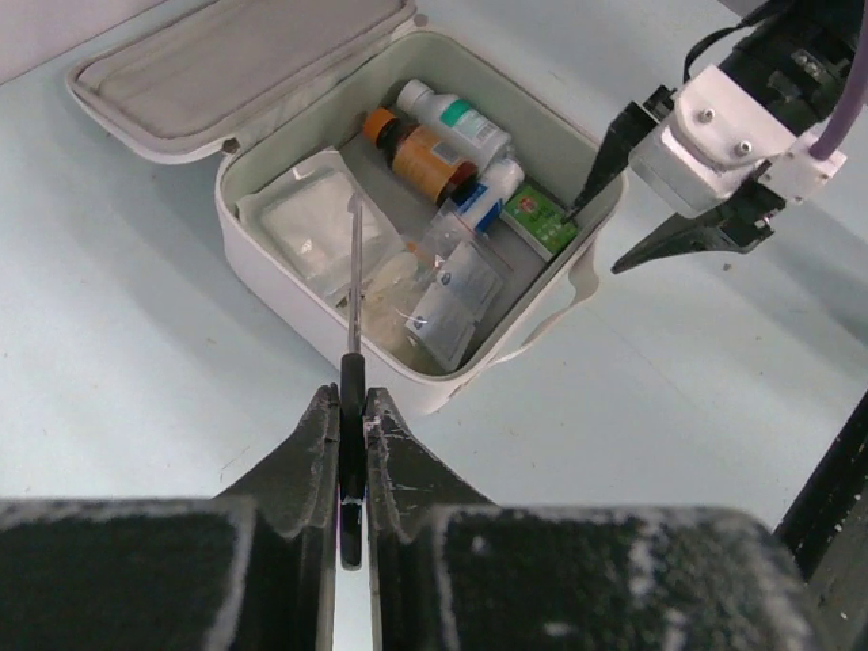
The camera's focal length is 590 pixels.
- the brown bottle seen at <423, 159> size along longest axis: 10.7 centimetres
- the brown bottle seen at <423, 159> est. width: 4.3 centimetres
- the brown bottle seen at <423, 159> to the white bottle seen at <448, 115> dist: 5.1 centimetres
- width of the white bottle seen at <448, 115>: 3.8 centimetres
